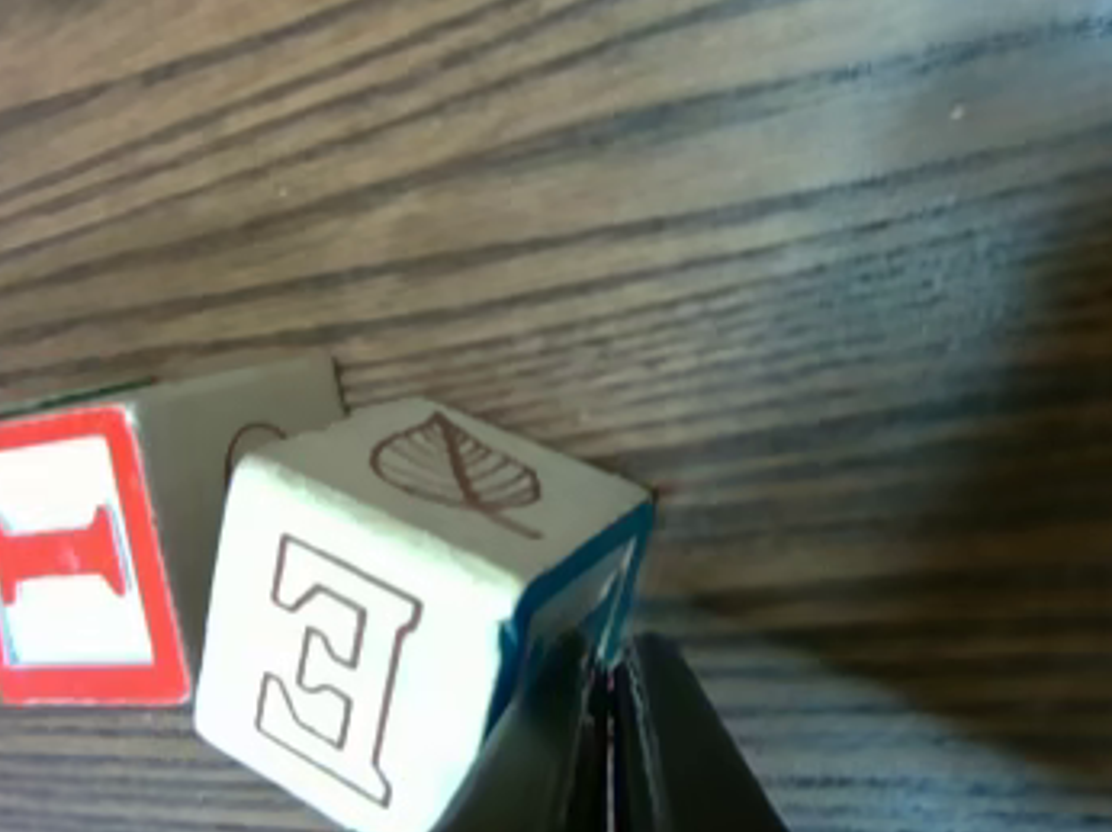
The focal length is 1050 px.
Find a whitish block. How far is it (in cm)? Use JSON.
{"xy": [432, 541], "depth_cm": 8.7}
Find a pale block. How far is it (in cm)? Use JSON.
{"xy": [88, 483], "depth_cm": 10.1}
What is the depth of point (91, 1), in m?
0.136
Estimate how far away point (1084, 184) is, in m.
0.090
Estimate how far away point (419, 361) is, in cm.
12.0
